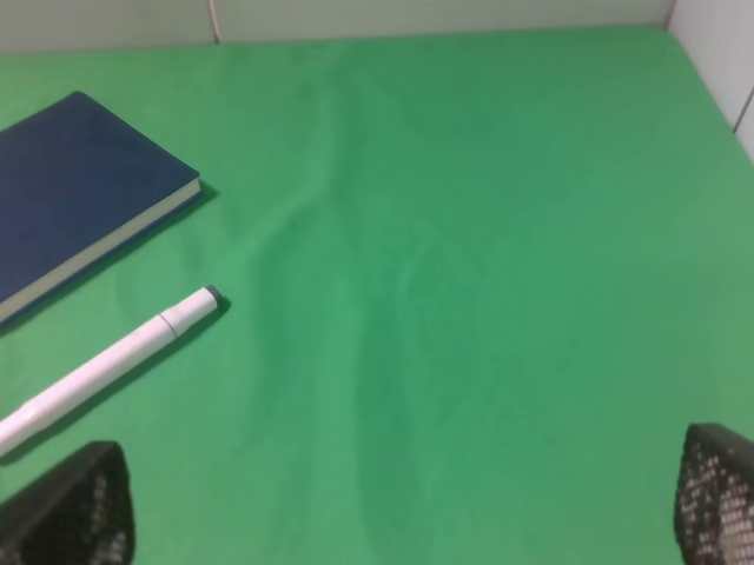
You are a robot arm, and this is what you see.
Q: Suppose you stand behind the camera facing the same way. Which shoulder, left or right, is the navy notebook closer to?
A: left
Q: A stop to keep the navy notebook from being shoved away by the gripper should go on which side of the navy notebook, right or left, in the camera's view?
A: left
